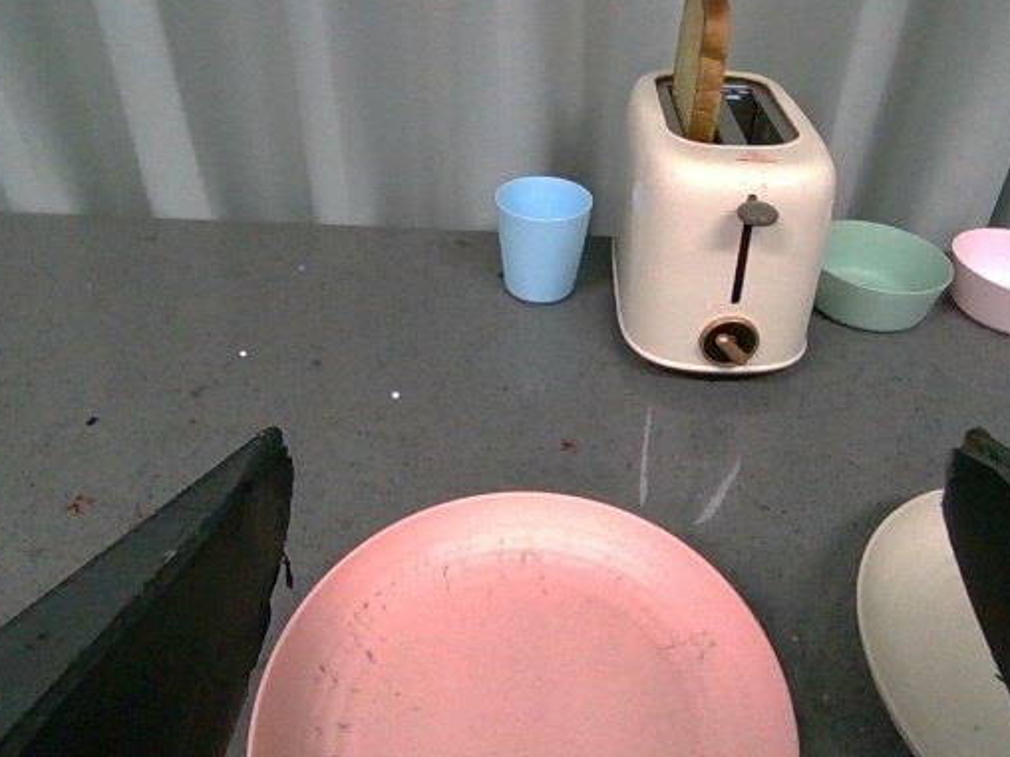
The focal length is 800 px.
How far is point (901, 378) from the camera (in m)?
0.57
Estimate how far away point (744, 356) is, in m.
0.54
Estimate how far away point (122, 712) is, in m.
0.07
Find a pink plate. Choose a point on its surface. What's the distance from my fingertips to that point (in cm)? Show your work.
Where the fingertips would meet: pixel (613, 459), depth ~ 10.2 cm
Pink plate: pixel (507, 622), depth ~ 39.5 cm
Forward = object depth - fingertip depth = 39.5 - 10.2 = 29.3 cm
Right of the fingertips ~ -2.7 cm
Down from the fingertips ~ 14.4 cm
Total distance = sqrt(forward**2 + right**2 + down**2) = sqrt(29.3**2 + (-2.7)**2 + 14.4**2) = 32.8 cm
